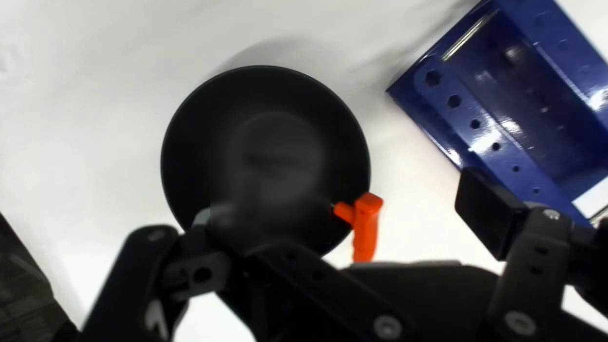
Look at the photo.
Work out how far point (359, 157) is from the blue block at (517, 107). 15.3 cm
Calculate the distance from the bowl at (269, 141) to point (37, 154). 27.6 cm
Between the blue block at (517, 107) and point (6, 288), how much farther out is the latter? 118.5 cm
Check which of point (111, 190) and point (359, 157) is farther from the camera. point (111, 190)
